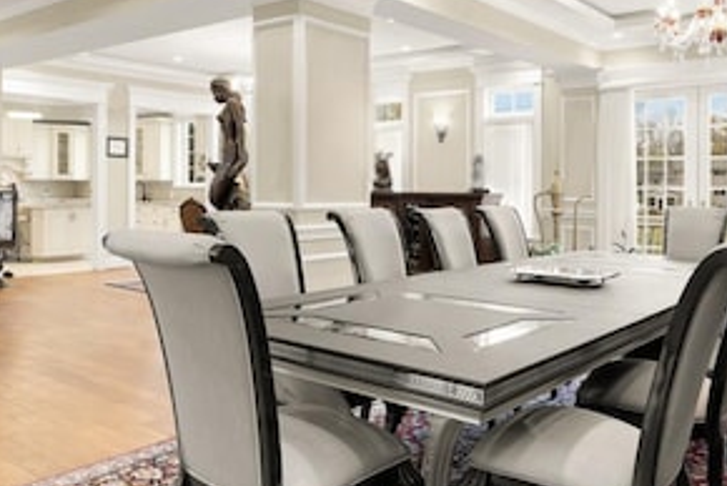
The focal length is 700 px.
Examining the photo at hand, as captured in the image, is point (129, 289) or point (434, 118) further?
point (434, 118)

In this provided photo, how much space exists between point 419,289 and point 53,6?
5302 mm

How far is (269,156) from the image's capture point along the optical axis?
16.1ft

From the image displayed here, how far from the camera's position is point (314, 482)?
1.69 meters

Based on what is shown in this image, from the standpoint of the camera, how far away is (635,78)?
7.76 metres

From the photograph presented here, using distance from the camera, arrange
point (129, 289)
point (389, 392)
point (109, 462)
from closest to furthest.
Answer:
1. point (389, 392)
2. point (109, 462)
3. point (129, 289)

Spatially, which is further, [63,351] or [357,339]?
[63,351]

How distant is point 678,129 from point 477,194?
258 cm

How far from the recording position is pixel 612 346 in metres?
2.02

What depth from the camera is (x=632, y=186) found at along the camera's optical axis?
8039 millimetres

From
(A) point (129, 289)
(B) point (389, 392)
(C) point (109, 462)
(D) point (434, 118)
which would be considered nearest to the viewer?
(B) point (389, 392)

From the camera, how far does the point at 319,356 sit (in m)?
1.82

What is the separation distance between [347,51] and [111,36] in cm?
295

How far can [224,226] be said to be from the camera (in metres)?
2.60

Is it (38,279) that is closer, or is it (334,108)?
(334,108)

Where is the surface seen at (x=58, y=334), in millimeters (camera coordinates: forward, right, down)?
(5550, -2352, 700)

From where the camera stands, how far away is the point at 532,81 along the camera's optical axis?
8795 mm

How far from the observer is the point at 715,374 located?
2175 millimetres

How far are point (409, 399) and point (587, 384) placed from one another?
117 cm

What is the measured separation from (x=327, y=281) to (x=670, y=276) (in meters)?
2.59

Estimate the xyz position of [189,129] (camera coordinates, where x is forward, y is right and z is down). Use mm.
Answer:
(11961, -2949, -1968)

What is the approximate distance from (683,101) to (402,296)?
6.41 m

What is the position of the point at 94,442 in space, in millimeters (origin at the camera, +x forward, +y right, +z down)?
(3232, -1206, 892)
